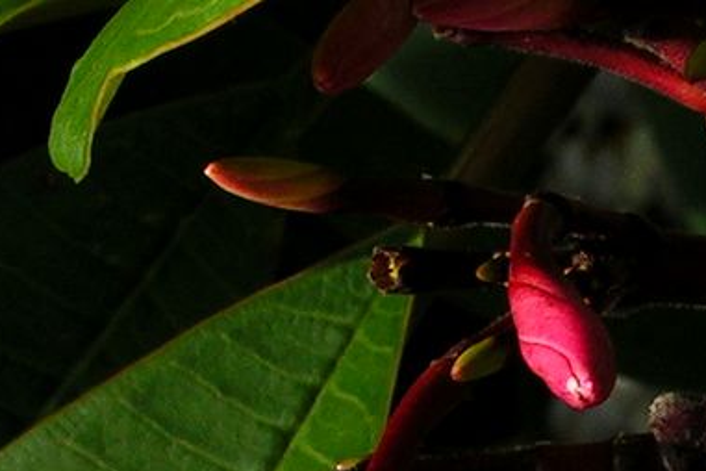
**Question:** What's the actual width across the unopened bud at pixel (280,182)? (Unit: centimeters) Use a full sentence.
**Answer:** The unopened bud at pixel (280,182) measures 0.5 cm across.

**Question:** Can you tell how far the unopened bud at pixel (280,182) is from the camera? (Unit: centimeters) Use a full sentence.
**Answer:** The camera depth at the unopened bud at pixel (280,182) is 34.1 cm.

